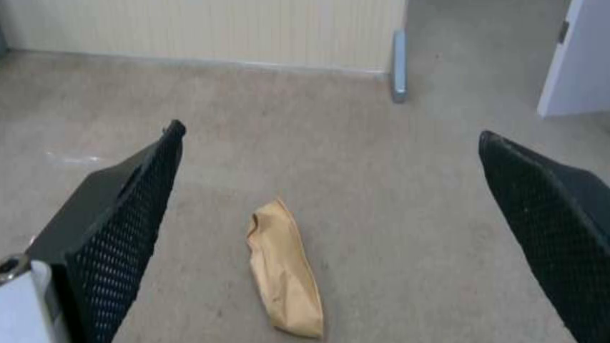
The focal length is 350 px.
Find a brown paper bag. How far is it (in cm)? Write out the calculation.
Pixel: (280, 267)
Edge pixels: (256, 282), (309, 265)
Size in pixels = sqrt((309 - 256)^2 + (282 - 265)^2) = 56 px
Physical size: about 8.0 cm
Distance from the camera = focal length * physical size / size in pixels = 350 * 8.0 / 56 = 50.0 cm
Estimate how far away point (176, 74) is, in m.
1.05
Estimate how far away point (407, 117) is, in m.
0.93
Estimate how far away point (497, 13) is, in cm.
159.0
